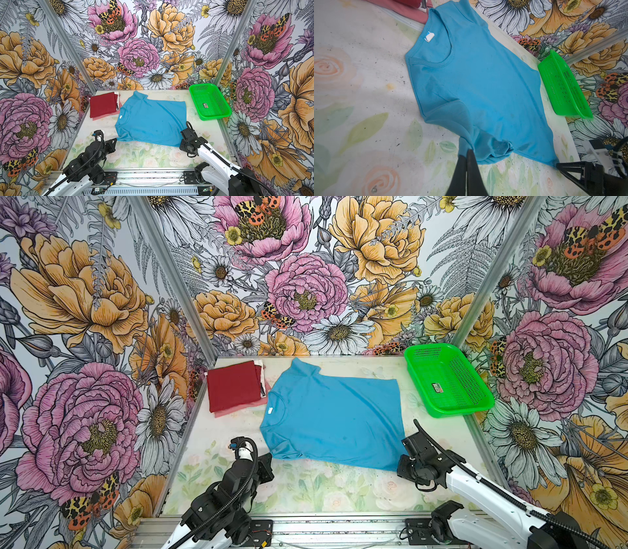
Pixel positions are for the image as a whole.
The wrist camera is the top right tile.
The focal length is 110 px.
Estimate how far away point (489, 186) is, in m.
0.23
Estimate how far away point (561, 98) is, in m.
0.54
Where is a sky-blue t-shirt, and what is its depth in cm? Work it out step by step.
Position in the image: (483, 85)
Edges: (420, 34), (549, 165)
Span in pixels = sqrt((549 - 420)^2 + (165 - 34)^2) = 184 px
Physical span: about 54.6 cm
Distance from the camera = focal length * physical span / span in pixels = 110 * 54.6 / 184 = 32.6 cm
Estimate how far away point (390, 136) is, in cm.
17.3
